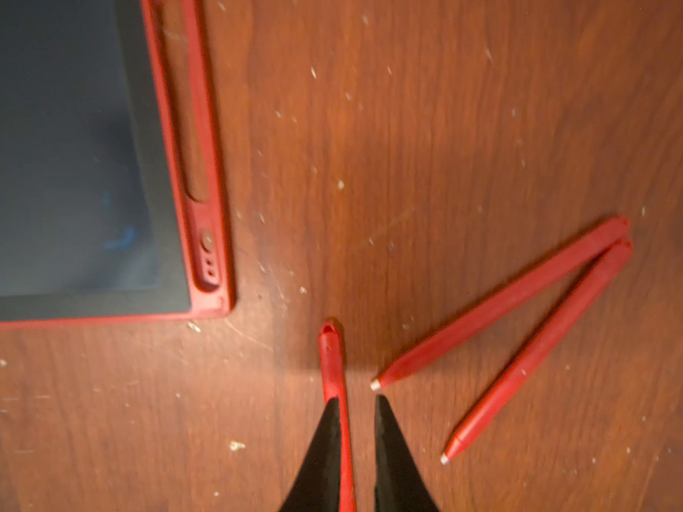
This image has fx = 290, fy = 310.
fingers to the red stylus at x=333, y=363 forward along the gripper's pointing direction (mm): 23
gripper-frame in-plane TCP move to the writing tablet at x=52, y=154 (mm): left: 106, then up: 72
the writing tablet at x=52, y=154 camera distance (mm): 97
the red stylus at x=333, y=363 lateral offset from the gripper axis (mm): left: 13
